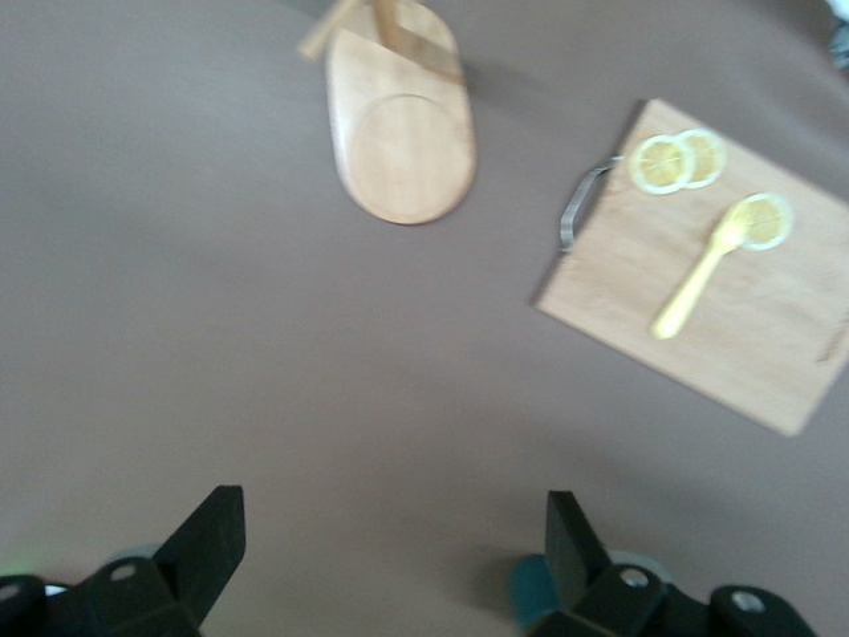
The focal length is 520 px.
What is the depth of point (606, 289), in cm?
54.1
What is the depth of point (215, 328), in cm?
56.5
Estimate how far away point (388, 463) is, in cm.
59.1
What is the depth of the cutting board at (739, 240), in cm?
53.1
